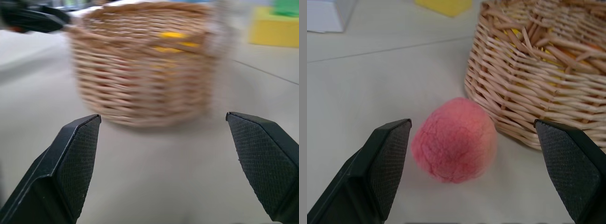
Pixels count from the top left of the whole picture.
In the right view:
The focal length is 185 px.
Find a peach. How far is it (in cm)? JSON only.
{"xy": [455, 140], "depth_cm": 12.6}
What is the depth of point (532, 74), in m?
0.14
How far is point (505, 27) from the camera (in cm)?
14.2
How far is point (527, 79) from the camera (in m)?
0.15
